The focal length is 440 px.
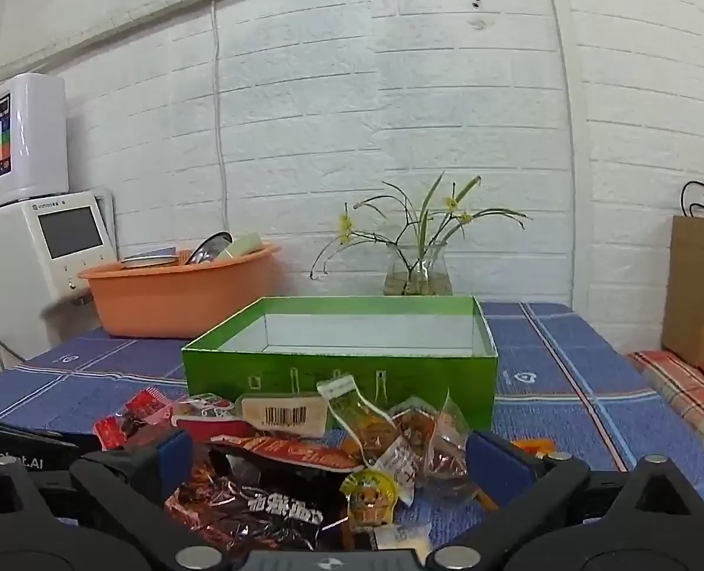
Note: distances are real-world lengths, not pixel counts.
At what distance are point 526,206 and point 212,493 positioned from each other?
70.4cm

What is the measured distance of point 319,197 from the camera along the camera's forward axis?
81.7 centimetres

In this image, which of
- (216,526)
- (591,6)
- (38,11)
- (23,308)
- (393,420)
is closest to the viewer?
(216,526)

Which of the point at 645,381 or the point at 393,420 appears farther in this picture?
the point at 645,381

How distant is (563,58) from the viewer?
66.3 centimetres

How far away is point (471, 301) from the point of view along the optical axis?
0.53 m

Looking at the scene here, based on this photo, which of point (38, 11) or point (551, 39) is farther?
point (38, 11)

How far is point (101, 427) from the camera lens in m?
0.36

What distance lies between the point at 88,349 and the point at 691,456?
2.627 feet

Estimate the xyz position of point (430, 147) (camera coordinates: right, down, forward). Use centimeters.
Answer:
(14.2, -24.9, 75.8)

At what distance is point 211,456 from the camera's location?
0.818 ft

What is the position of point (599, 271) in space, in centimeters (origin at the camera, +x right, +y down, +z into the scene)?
(46.3, -3.5, 73.4)

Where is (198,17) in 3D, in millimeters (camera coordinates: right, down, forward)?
(-320, -586, 780)

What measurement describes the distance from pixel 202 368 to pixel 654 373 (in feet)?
2.30

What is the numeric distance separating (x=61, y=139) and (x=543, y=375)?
102.7cm

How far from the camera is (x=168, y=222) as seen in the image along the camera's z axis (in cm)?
88.9

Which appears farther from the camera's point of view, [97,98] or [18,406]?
[97,98]

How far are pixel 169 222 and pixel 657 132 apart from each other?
101.2cm

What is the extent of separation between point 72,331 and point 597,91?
1.15 meters

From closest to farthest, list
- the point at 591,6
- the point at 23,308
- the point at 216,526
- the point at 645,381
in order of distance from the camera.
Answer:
the point at 216,526
the point at 645,381
the point at 591,6
the point at 23,308

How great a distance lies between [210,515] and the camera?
0.21 m

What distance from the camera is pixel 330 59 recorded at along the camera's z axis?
75.7cm

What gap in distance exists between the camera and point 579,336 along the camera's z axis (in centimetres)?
57.2
